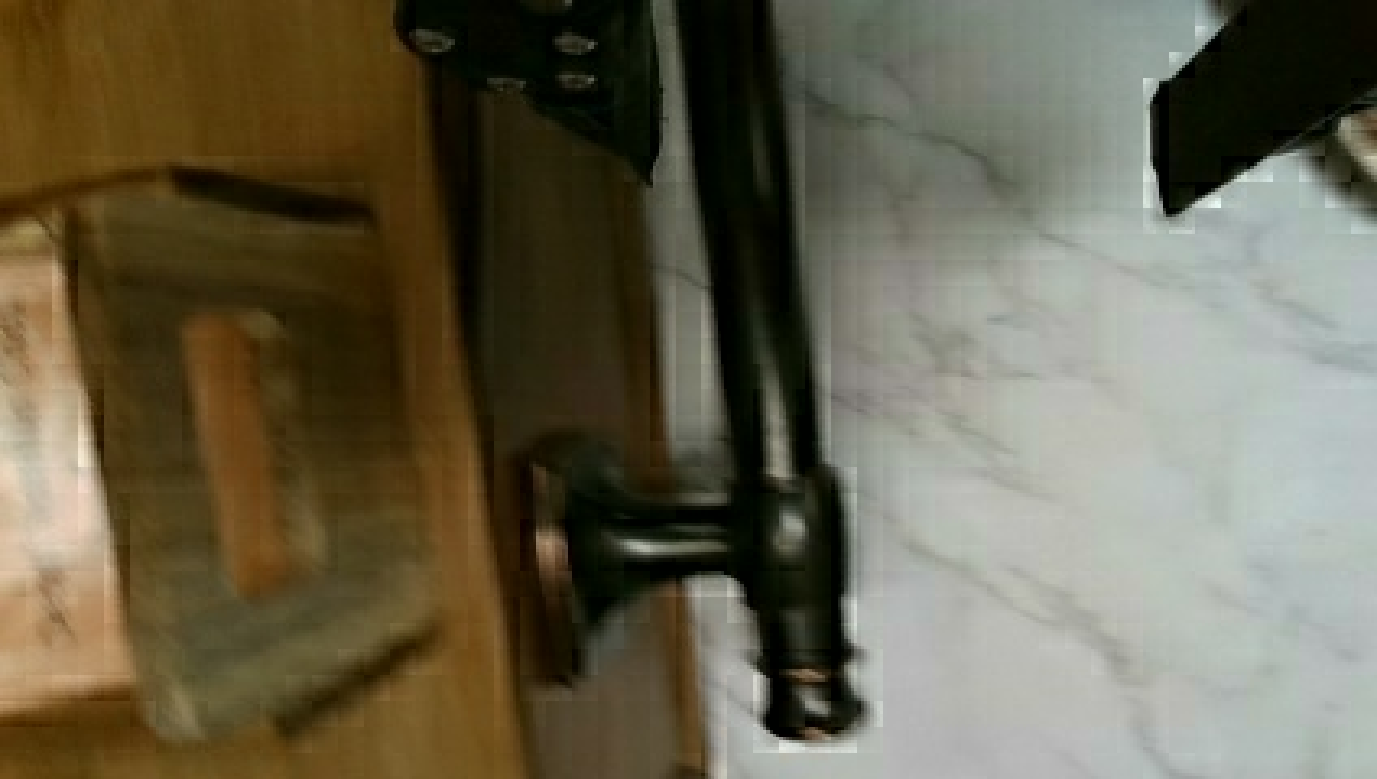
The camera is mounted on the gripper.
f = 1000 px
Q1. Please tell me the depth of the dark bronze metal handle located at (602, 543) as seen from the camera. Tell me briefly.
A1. Looks like 8.2 inches.

